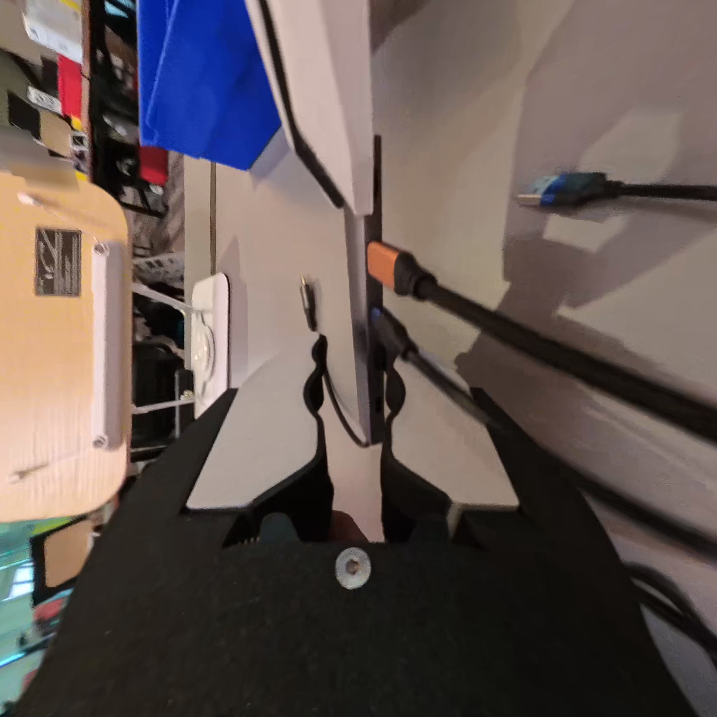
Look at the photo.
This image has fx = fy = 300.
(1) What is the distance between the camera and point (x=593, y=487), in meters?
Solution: I'd say 0.118 metres.
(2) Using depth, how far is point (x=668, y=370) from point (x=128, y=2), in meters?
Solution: About 5.719 metres apart.
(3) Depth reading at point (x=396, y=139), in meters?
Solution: Approximately 0.192 metres.
